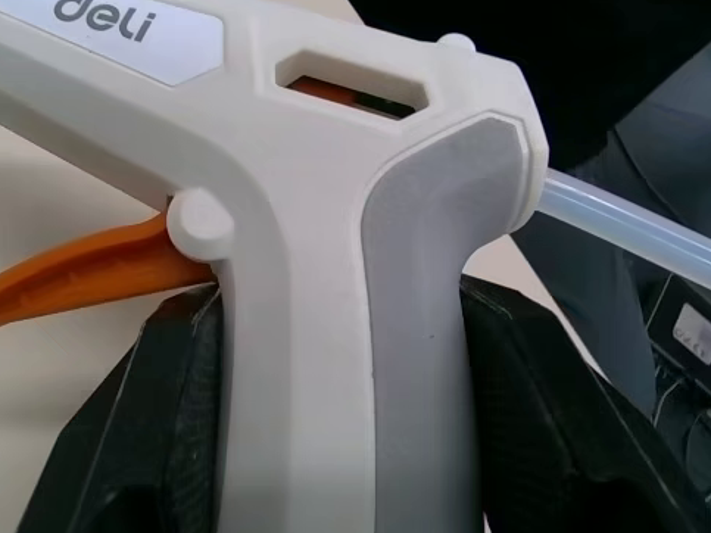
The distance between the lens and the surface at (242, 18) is 10 cm.
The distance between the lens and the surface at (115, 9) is 10 cm.
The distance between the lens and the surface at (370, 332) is 8 cm.
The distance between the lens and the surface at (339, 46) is 10 cm.
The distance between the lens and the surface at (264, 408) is 7 cm.
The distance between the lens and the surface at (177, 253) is 9 cm.
